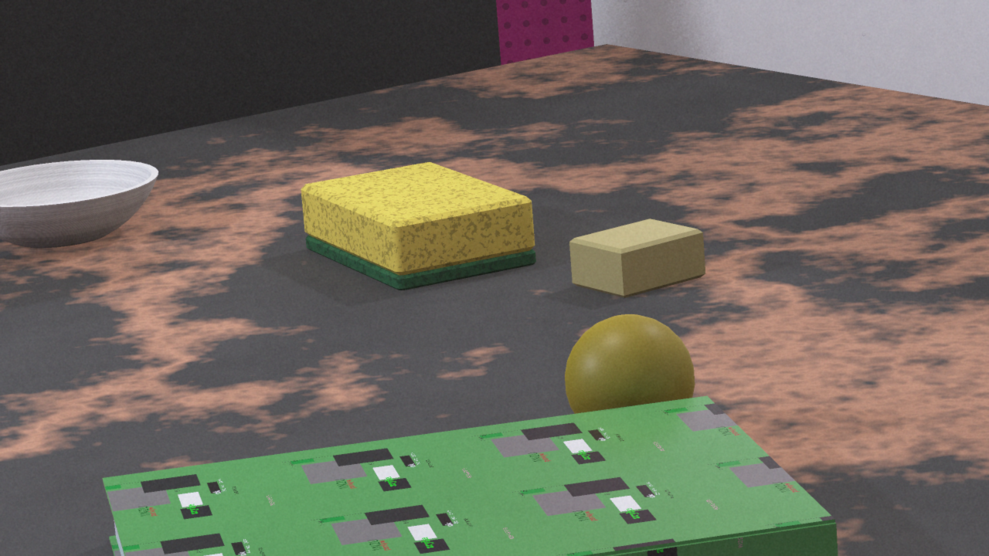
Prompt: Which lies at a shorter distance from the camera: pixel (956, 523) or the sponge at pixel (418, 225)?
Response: Pixel (956, 523).

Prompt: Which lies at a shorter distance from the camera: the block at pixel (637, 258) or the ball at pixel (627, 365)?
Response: The ball.

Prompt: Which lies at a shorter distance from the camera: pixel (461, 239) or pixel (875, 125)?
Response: Pixel (461, 239).

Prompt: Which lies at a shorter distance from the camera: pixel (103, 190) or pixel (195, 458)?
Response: Pixel (195, 458).

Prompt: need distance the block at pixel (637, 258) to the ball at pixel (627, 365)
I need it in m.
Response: 0.21 metres.

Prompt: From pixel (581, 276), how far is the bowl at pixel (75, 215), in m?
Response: 0.25 metres.

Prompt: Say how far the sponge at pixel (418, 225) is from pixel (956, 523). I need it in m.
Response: 0.37 metres.

